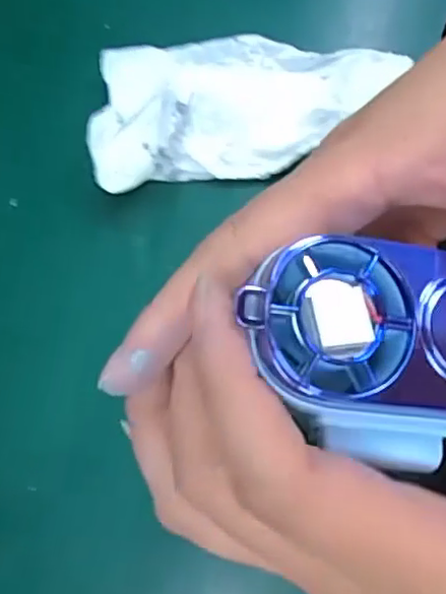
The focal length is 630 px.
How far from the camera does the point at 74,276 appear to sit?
0.300 metres

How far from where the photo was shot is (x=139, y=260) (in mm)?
301

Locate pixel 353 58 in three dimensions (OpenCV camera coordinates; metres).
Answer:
(0.065, -0.120, 0.296)

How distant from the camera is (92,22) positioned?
1.197 ft

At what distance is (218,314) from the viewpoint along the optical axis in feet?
0.458

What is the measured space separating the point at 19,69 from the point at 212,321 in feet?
0.961

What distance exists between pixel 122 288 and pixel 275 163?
92 millimetres

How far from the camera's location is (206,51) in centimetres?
29.7

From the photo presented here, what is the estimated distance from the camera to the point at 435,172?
153mm

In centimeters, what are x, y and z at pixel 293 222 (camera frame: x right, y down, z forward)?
(1.7, -1.9, 15.2)

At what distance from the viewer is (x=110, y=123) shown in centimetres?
28.2

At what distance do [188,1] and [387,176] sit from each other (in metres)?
0.269

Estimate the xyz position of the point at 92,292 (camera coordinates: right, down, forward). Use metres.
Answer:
(-0.059, -0.005, 0.299)

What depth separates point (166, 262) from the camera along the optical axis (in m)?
0.301

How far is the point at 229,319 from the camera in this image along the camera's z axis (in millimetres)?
139
